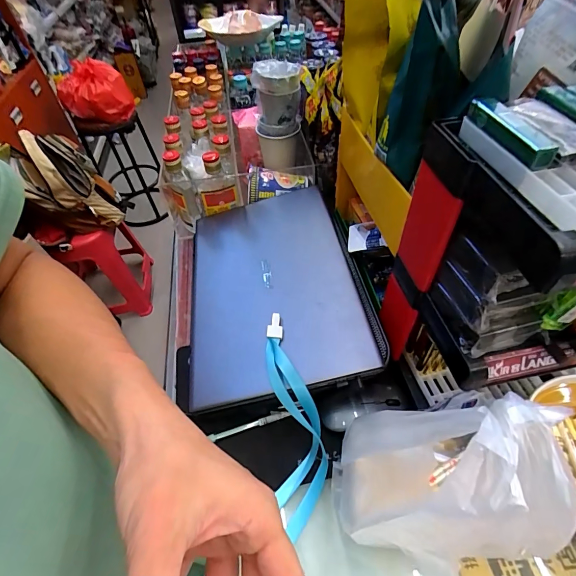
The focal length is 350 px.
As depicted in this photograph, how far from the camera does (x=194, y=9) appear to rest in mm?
1505

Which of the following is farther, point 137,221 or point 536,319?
point 137,221

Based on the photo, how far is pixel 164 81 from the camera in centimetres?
241.8

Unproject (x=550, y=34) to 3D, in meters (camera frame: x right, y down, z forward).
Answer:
(0.248, -0.240, 0.331)

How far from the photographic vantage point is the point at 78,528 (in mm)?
215

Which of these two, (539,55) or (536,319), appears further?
(539,55)

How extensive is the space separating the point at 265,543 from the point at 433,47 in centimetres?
37.5

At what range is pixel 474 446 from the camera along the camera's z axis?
18.7 centimetres

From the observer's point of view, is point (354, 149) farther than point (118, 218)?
No

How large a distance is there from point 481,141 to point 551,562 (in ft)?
1.405

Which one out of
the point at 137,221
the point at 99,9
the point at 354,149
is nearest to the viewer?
the point at 354,149

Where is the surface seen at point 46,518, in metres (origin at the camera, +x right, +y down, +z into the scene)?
(-0.137, 0.131, 0.198)

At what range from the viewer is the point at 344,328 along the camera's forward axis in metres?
0.442

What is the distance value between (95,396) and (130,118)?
167.4 centimetres

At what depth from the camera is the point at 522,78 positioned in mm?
352

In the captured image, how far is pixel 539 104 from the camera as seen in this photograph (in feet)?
0.783

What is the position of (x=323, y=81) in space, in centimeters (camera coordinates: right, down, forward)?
(6.2, -35.7, 60.6)

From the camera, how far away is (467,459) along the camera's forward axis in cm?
18.9

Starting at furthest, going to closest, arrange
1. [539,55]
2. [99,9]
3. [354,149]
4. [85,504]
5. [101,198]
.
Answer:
[99,9] > [101,198] > [354,149] > [539,55] > [85,504]

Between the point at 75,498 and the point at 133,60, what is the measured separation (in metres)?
2.745

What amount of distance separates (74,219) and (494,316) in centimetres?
138.6

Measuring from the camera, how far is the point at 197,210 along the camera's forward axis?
2.085ft

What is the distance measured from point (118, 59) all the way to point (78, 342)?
268.4 centimetres
